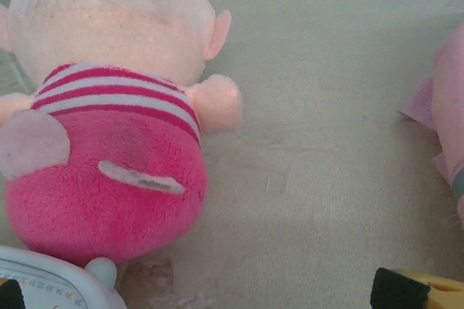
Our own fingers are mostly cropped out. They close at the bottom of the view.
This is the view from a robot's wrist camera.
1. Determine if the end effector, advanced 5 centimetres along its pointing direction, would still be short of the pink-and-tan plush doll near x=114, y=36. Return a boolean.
true
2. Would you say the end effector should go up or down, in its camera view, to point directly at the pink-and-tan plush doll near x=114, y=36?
up
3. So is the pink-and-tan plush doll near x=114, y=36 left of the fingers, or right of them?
left
